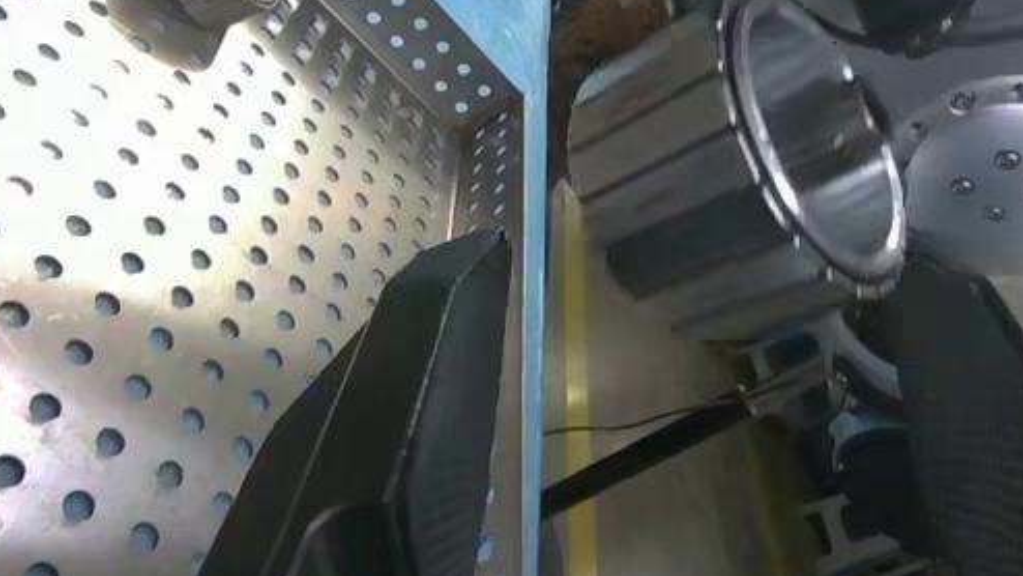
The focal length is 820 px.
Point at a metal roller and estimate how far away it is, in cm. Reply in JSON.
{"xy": [736, 175], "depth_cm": 7.7}
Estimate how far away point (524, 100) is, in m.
0.385
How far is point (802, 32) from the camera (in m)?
0.095
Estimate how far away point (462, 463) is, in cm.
8.1
